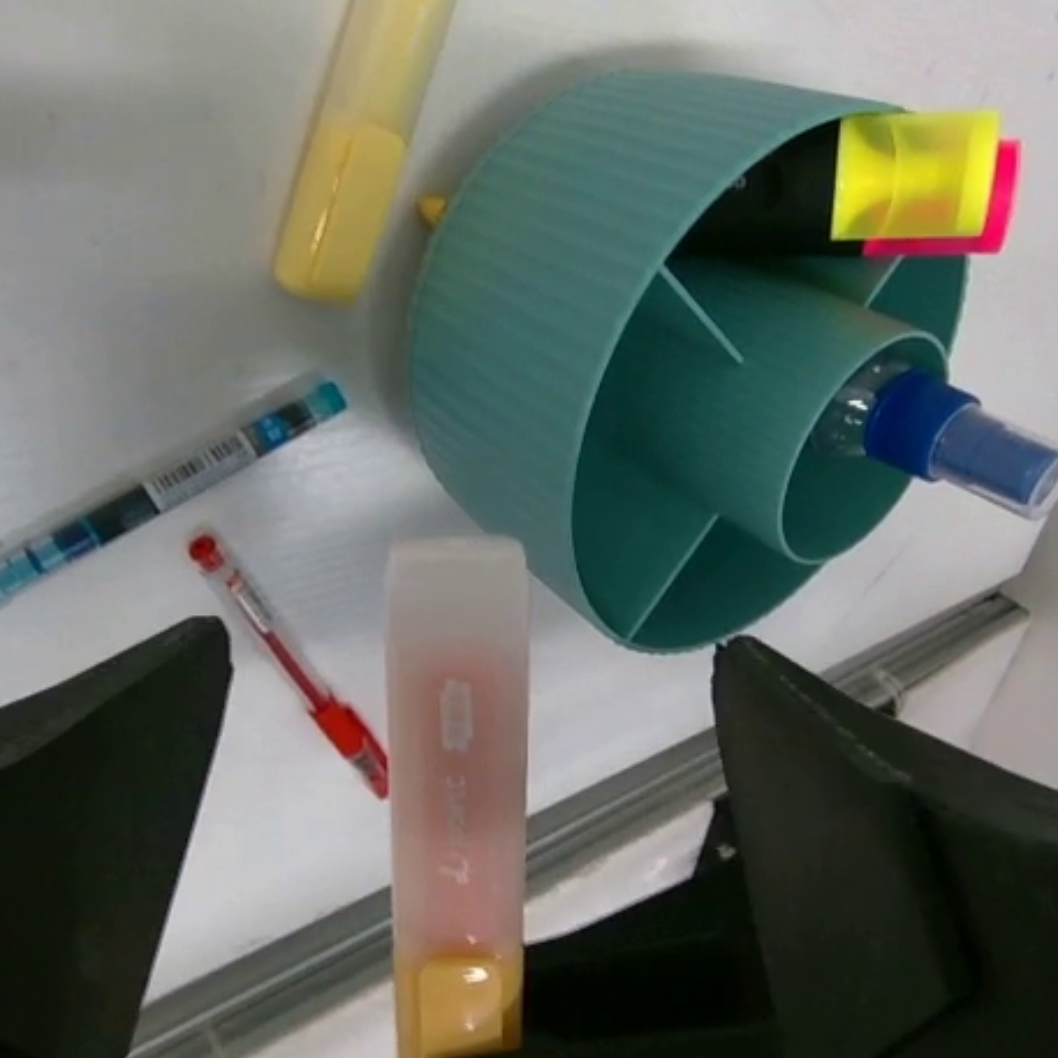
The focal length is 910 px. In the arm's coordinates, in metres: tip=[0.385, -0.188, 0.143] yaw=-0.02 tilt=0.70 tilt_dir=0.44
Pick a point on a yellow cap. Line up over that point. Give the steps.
Yellow cap: pixel (915, 172)
Where the gripper would land: (184, 381)
Offset right in the picture: about 0.132 m
Offset up in the picture: about 0.054 m
Picture right, in the arm's axes = (cos(yaw), sin(yaw)) = (cos(-0.02), sin(-0.02)) = (1.000, -0.020)
Picture up, in the arm's axes = (-sin(yaw), cos(yaw)) = (0.020, 1.000)
Move = offset right * picture right + offset up * picture up = 0.132 * (1.000, -0.020) + 0.054 * (0.020, 1.000) = (0.133, 0.051) m
Goal = tip + move = (0.385, -0.188) + (0.133, 0.051) = (0.518, -0.137) m
Length of the move = sqrt(0.133^2 + 0.051^2) = 0.142 m
Lined up to begin with (within 0.02 m)? 0.142 >= 0.02, so no
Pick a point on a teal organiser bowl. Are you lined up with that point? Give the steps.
Teal organiser bowl: pixel (619, 399)
Where the gripper would land: (184, 381)
Offset right in the picture: about 0.097 m
Offset up in the picture: about -0.010 m
Picture right, in the arm's axes = (cos(yaw), sin(yaw)) = (cos(-0.02), sin(-0.02)) = (1.000, -0.020)
Picture up, in the arm's axes = (-sin(yaw), cos(yaw)) = (0.020, 1.000)
Move = offset right * picture right + offset up * picture up = 0.097 * (1.000, -0.020) + (-0.010) * (0.020, 1.000) = (0.097, -0.012) m
Goal = tip + move = (0.385, -0.188) + (0.097, -0.012) = (0.482, -0.200) m
Length of the move = sqrt(0.097^2 + (-0.012)^2) = 0.098 m
Lined up (within 0.02 m)? 0.098 >= 0.02, so no
